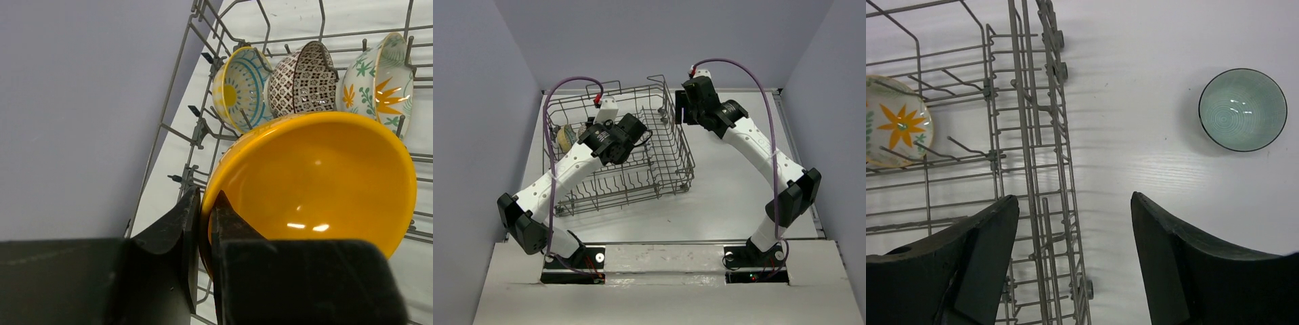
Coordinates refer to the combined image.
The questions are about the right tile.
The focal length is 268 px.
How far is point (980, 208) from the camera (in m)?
0.404
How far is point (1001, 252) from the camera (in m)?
0.118
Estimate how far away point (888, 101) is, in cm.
37.8
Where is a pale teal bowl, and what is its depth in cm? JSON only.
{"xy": [1243, 110], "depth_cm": 38.2}
